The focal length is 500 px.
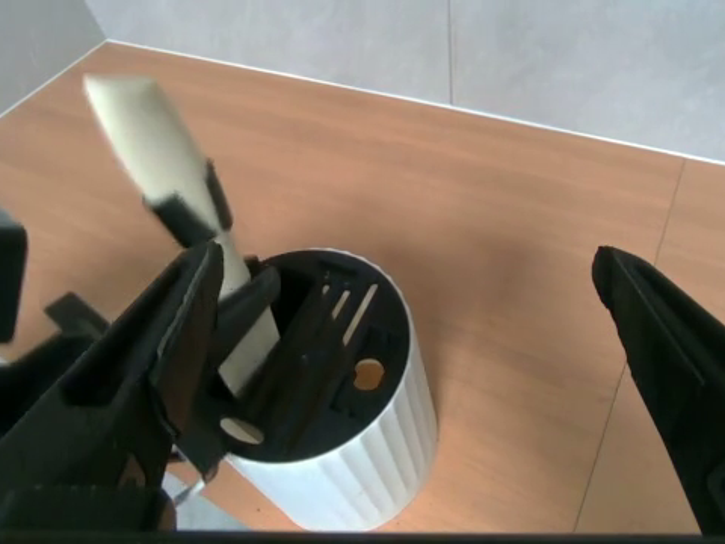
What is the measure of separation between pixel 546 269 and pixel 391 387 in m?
0.328

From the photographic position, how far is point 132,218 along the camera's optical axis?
0.699 metres

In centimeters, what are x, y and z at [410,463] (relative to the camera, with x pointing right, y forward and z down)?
(3.5, 36.1, 13.9)

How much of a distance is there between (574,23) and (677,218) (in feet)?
0.838

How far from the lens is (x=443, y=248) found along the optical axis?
582 mm

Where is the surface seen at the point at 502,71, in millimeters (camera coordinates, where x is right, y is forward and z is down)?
(188, 660, -271)

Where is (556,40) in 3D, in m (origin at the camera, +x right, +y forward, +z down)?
(0.234, 0.588, -0.281)

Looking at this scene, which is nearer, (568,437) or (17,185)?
(568,437)

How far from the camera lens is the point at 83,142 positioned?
33.04 inches

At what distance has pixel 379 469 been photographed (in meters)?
0.317

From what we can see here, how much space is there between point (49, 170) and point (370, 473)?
2.521ft

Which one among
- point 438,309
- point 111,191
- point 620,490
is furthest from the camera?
point 111,191

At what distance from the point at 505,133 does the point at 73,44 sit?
0.892 metres

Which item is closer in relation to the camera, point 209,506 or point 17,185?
point 209,506

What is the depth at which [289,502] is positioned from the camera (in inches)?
12.66

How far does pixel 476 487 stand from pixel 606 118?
0.491 m

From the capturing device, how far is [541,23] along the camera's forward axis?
0.583 meters

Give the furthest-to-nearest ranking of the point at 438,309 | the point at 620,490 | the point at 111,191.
1. the point at 111,191
2. the point at 438,309
3. the point at 620,490

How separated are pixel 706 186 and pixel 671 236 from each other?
98mm

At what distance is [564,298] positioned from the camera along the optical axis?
0.517m

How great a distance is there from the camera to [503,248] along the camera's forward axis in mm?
568

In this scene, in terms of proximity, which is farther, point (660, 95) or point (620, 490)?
point (660, 95)

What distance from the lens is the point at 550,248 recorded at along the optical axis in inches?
21.97
